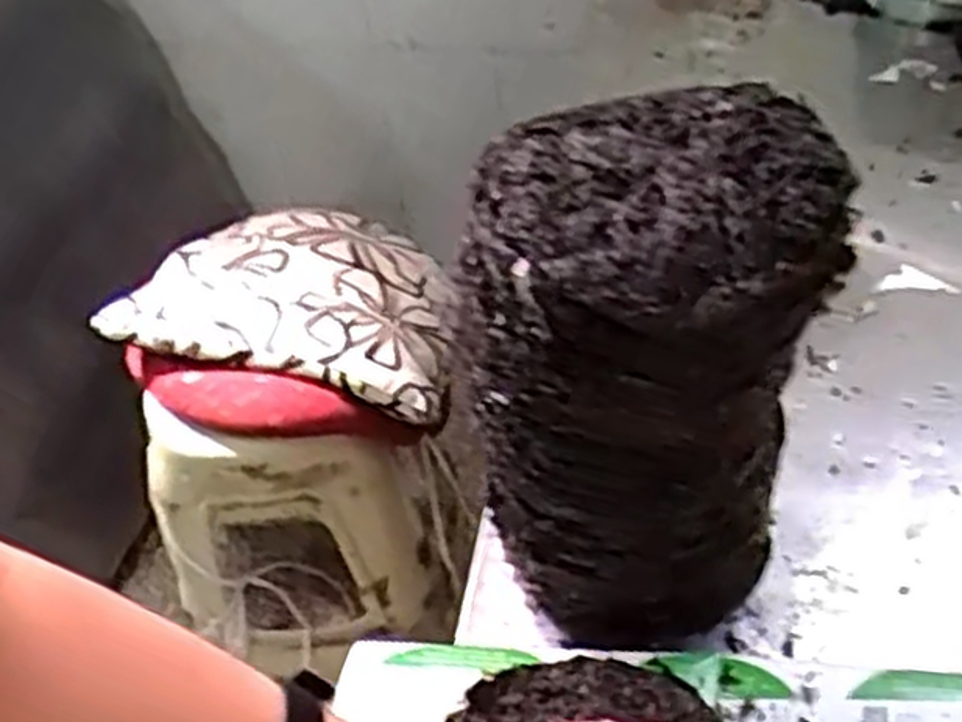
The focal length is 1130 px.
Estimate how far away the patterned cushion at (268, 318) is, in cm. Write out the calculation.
Edges: (92, 315), (448, 415)
Physical size ~ 42.7 cm
Size in pixels = sqrt((448 - 92)**2 + (415 - 315)**2) = 370 px
Depth = focal length * physical size / size in pixels = 1130 * 42.7 / 370 = 130.4 cm
